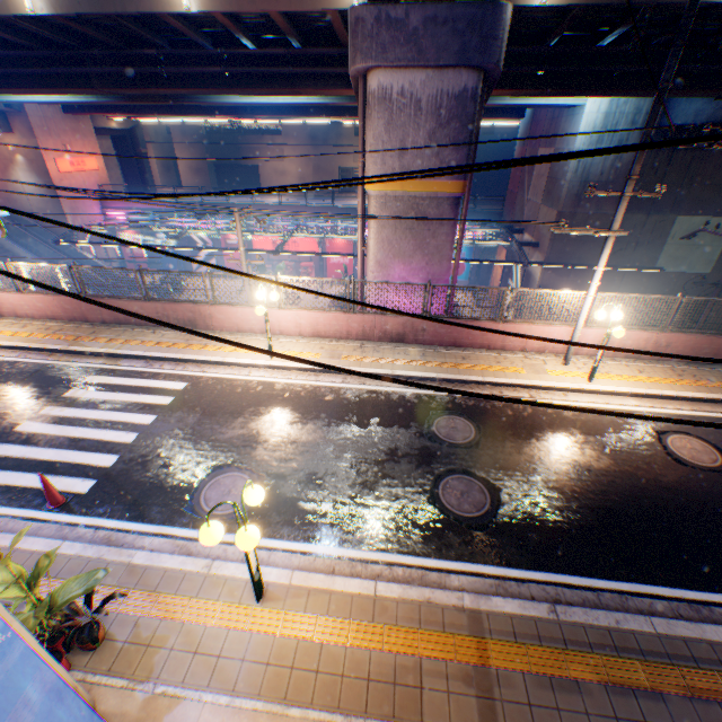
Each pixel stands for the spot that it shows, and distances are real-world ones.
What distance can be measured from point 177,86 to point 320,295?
16874mm

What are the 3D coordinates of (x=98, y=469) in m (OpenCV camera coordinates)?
(-5.83, 2.42, 8.02)

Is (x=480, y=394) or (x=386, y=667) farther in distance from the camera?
(x=386, y=667)

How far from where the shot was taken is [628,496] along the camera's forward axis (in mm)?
7598

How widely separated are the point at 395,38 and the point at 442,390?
11498 millimetres

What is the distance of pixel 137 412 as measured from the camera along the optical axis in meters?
9.73

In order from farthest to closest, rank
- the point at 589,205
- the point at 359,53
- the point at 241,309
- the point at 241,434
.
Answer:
the point at 589,205
the point at 241,309
the point at 359,53
the point at 241,434

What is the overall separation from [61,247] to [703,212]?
4717 cm

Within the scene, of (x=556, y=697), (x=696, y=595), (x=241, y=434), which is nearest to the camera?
(x=556, y=697)

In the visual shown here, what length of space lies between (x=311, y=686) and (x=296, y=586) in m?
1.31

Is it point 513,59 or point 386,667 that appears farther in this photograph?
point 513,59

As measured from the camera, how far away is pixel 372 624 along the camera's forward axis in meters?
5.32

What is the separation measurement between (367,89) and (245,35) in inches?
227

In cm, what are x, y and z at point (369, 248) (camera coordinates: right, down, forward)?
(30, -403, 1295)

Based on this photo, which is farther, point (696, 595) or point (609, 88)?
point (609, 88)

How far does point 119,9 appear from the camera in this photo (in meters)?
10.8

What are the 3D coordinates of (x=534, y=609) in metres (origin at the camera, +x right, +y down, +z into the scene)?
(2.65, 3.81, 5.53)

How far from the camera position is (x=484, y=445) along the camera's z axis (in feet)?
29.1

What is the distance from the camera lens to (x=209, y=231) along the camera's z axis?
79.3 feet

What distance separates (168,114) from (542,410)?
118 feet

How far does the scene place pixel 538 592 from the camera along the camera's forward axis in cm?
593

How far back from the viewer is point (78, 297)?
2596 mm

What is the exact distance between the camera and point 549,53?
1250cm
